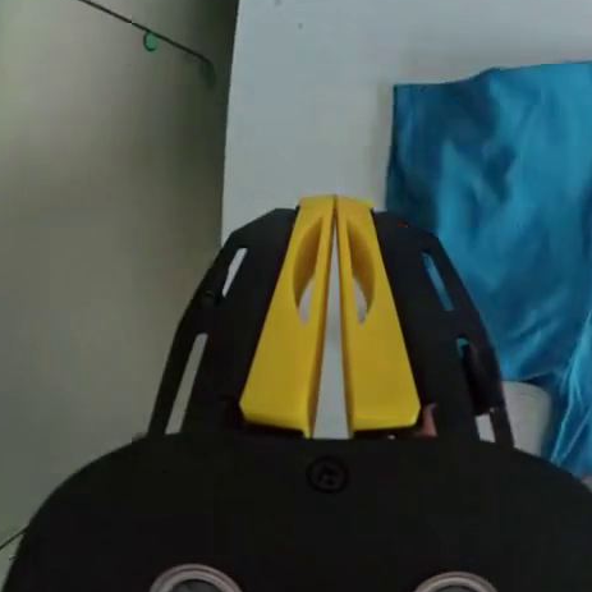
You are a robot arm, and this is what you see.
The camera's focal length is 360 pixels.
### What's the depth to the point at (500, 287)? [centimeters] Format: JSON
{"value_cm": 20.9}

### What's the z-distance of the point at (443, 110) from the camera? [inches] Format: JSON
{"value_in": 7.1}

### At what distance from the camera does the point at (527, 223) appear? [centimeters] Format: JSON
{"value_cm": 18.8}

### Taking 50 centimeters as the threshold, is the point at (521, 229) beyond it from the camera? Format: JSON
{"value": false}

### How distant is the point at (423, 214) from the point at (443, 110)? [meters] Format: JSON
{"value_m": 0.065}

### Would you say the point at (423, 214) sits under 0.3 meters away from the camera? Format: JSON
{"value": true}

